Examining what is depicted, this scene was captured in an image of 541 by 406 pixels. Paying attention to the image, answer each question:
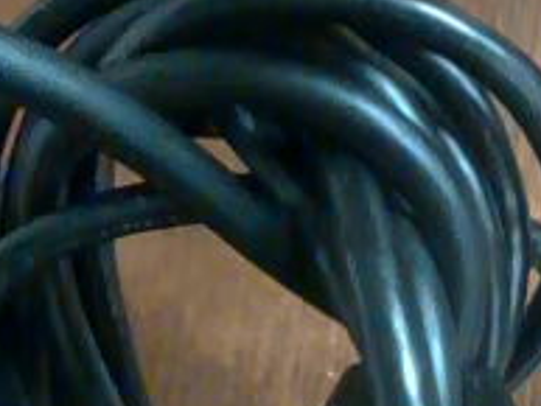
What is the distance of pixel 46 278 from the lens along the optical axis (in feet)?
0.413

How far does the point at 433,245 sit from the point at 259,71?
0.082ft

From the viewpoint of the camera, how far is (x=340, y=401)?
85 mm

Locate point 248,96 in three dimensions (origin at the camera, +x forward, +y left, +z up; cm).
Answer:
(9.3, 0.2, 1.1)

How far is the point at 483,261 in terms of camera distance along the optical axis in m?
0.097

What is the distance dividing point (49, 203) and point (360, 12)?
0.156ft

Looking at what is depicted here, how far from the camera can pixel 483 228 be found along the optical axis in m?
0.099

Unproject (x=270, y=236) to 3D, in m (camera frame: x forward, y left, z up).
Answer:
(0.097, 0.000, -0.003)

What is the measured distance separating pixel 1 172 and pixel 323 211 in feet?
0.171

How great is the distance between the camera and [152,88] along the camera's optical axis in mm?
97

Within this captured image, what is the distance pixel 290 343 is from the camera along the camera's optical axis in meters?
0.171

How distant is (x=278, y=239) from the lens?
3.82 inches

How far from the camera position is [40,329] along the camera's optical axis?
13.0 cm

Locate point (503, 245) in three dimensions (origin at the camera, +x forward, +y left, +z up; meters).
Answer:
(0.106, -0.028, -0.005)

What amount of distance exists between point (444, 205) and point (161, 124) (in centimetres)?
2.9

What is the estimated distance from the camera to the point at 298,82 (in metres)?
0.091
